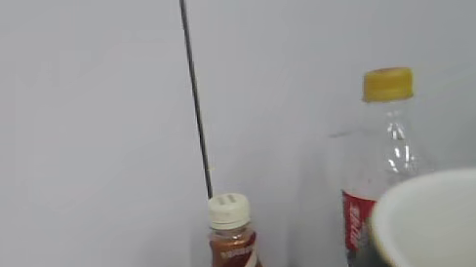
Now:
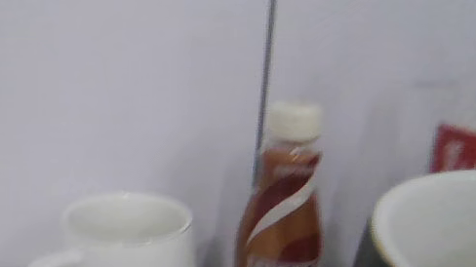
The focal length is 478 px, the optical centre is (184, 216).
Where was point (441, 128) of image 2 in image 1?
[344, 192]
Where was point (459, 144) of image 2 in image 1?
[356, 208]
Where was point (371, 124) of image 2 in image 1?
[301, 177]
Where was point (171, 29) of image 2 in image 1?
[116, 147]
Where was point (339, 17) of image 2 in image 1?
[252, 102]
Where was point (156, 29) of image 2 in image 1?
[104, 150]
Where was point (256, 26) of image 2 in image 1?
[185, 127]
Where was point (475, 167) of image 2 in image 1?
hidden
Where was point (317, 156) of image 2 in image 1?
[253, 236]
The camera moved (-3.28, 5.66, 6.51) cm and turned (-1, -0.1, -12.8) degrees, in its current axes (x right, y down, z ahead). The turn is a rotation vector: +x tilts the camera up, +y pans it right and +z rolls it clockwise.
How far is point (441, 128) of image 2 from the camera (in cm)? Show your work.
In image 1: (344, 192)
Lens distortion: small
Without the rotation = (344, 192) rotated by (1, 0.1, 12.8) degrees = (347, 220)
Disparity in x = 347 - 441 = -94 px
Pixels from centre = 347 - 184 = 163 px
Depth = (focal length × move right - pixels from centre × move ahead) / disparity = (478 × (-3.28) - 163 × 6.51) / (-94) = (-1567.84 - 1061.13) / (-94) = -2628.97 / (-94) = 28.0 cm
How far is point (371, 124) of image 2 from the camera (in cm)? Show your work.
In image 1: (301, 177)
Lens distortion: small
Without the rotation = (301, 177) rotated by (1, 0.1, 12.8) degrees = (309, 196)
Disparity in y = 196 - 124 = 72 px
Pixels from centre = 196 - 216 = -20 px
Depth = (focal length × move down - pixels from centre × move ahead) / disparity = (478 × 5.66 - (-20) × 6.51) / 72 = (2705.48 - (-130.2)) / 72 = 2835.68 / 72 = 39.4 cm
